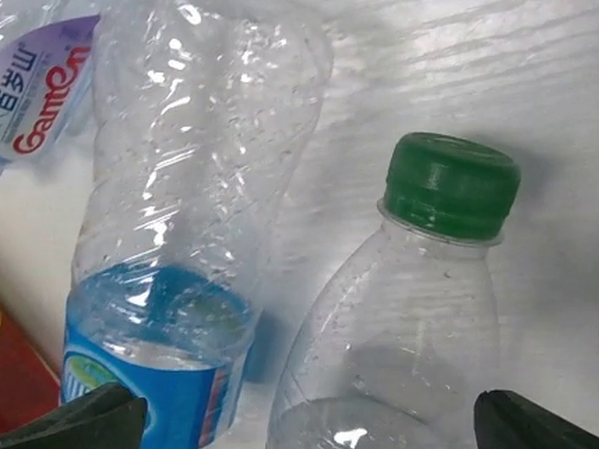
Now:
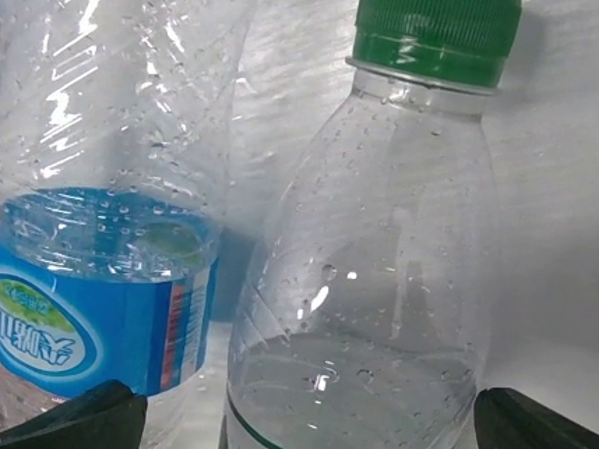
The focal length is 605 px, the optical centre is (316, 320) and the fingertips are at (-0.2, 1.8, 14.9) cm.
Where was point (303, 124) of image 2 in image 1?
[333, 237]
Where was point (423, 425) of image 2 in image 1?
out of view
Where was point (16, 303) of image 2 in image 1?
[88, 375]
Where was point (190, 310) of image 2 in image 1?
[228, 386]
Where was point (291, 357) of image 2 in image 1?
[322, 437]
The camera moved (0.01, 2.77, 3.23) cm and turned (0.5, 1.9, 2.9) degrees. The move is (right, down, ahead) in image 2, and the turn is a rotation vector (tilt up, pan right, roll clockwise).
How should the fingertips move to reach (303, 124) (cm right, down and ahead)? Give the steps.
In image 1: (333, 237)
Lens distortion: small
With the camera's turn undone = (333, 237) rotated by (-0.5, -1.9, -2.9) degrees = (309, 242)
Disparity in y = 242 - 124 = 118 px
Pixels from centre = 242 - 320 = -78 px
Depth = (focal length · move down - pixels from centre · move ahead) / disparity = (605 · 2.77 - (-78) · 3.23) / 118 = (1675.85 - (-251.94)) / 118 = 1927.79 / 118 = 16.3 cm
Right of the camera = (x - centre x) · depth / focal length = (303 - 316) · 16.3 / 605 = -0.4 cm
Down from the camera = (y - centre y) · depth / focal length = (124 - 320) · 16.3 / 605 = -5.3 cm
From the fingertips = (right, down, depth) - fingertips = (-0.4, -5.3, 16.3) - (-0.2, 1.8, 14.9) = (-0.2, -7.1, 1.4) cm
If I closed now, would that point be between the fingertips? no
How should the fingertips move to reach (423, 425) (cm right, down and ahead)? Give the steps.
In image 1: out of view, so can't triangulate
Depth ≈ 13.4 cm
Right of the camera = (x - centre x) · depth / focal length = (423 - 316) · 13.4 / 605 = 2.4 cm
Down from the camera = (y - centre y) · depth / focal length = (425 - 320) · 13.4 / 605 = 2.3 cm
From the fingertips = (right, down, depth) - fingertips = (2.4, 2.3, 13.4) - (-0.2, 1.8, 14.9) = (2.6, 0.5, -1.5) cm
If I closed now, would that point be between the fingertips? maybe
